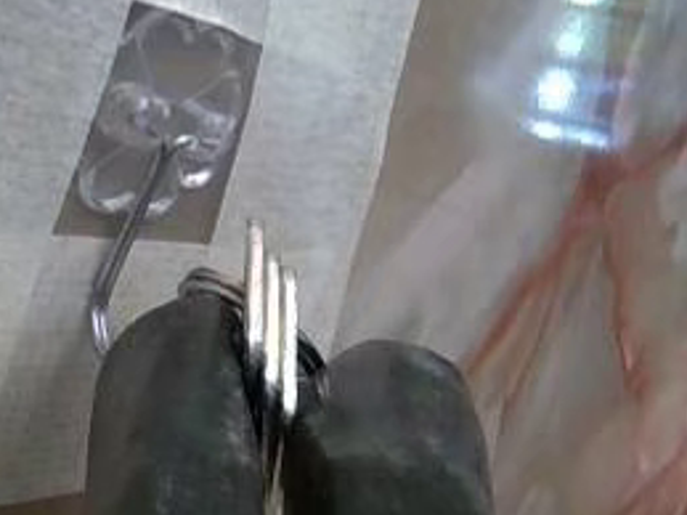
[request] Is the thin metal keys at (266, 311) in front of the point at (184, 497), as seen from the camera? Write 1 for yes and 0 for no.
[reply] 0
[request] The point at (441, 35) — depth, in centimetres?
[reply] About 17.1 centimetres.
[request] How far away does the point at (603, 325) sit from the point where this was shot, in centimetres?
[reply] It's 28.5 centimetres away.
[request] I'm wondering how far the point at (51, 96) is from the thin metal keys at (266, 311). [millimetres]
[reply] ~33 millimetres
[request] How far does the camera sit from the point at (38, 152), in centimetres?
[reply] Around 11.6 centimetres.
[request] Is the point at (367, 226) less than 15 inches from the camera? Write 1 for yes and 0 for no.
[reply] 1
